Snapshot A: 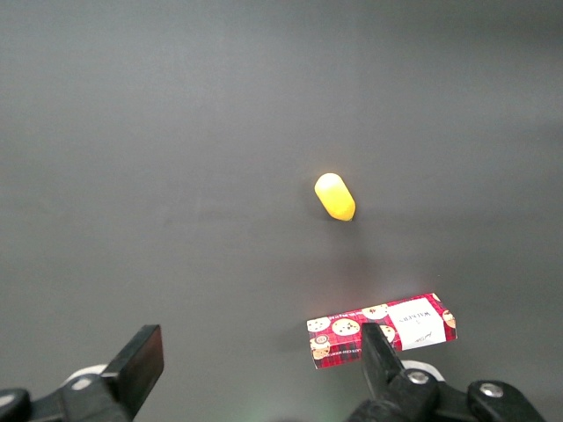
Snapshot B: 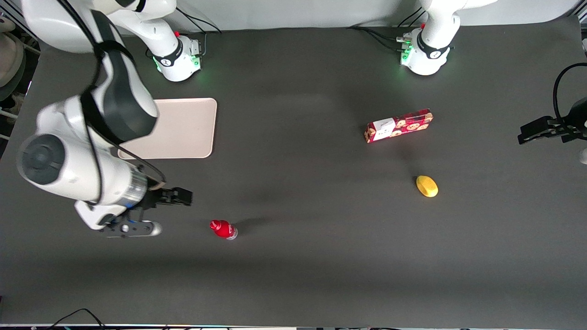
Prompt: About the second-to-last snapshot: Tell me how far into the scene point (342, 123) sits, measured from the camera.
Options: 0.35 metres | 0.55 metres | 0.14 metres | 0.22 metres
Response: 0.55 metres

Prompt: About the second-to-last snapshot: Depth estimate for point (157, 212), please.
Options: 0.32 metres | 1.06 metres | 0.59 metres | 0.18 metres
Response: 0.59 metres

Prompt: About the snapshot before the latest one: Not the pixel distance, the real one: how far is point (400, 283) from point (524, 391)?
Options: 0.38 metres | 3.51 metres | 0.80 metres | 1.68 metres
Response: 0.38 metres

